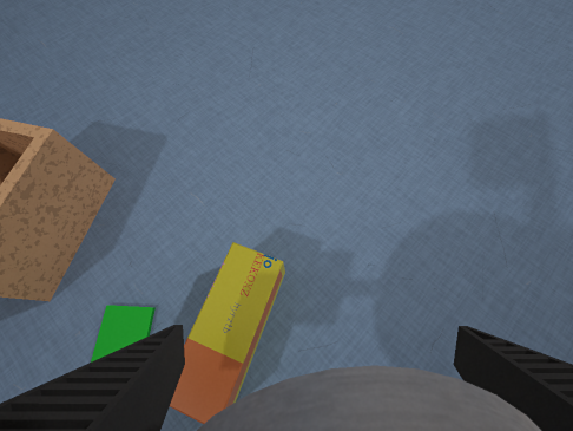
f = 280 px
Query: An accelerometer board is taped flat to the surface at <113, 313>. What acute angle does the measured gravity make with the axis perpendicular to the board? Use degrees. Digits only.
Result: 0
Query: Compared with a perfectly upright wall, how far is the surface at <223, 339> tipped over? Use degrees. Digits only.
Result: 90
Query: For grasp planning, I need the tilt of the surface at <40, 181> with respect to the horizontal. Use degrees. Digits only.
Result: 90
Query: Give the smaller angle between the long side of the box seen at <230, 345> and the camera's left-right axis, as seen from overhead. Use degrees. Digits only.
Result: 69
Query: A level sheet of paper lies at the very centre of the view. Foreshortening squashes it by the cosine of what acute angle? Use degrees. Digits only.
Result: 21
